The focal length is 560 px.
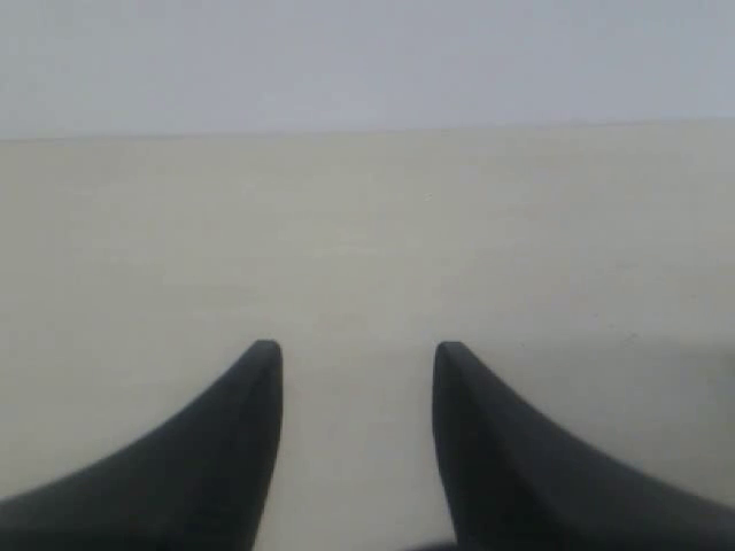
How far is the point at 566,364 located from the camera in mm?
366

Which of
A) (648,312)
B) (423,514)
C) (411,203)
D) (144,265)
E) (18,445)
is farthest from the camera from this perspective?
(411,203)

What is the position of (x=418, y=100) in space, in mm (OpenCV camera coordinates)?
(62, -174, 660)

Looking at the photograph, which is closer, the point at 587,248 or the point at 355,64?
the point at 587,248

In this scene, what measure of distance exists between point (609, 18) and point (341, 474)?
55.2 centimetres

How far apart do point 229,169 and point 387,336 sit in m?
0.32

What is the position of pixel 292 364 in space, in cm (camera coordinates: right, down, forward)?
(-4.8, 7.5, 37.1)

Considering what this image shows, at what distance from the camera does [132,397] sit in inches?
13.80

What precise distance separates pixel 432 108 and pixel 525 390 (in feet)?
1.34

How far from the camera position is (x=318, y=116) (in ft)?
2.19

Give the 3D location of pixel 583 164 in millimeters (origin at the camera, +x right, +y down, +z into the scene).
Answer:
(234, -91, 609)

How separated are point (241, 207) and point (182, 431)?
477 millimetres

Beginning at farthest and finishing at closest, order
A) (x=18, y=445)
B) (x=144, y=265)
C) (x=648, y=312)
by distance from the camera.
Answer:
(x=144, y=265), (x=648, y=312), (x=18, y=445)

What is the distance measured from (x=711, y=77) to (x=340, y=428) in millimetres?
612

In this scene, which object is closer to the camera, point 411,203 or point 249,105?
point 411,203

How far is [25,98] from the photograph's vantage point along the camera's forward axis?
2.073ft

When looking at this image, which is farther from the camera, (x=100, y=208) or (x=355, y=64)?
(x=355, y=64)

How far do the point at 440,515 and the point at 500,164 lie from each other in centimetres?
41.4

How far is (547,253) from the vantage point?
0.47m

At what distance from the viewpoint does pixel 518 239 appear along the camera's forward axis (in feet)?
1.61

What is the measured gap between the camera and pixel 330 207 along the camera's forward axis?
1.779 ft

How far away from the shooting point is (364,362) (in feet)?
1.22

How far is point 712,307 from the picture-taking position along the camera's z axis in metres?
0.41
